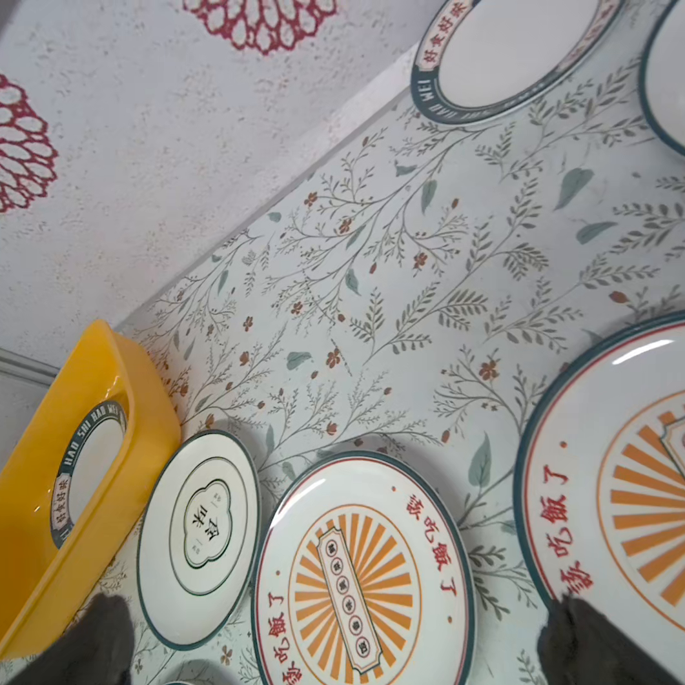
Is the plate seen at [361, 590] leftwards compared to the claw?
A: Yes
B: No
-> B
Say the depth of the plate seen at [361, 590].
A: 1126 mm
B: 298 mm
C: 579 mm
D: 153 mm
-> B
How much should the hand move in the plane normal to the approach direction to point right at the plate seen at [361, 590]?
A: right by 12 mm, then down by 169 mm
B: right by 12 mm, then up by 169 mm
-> A
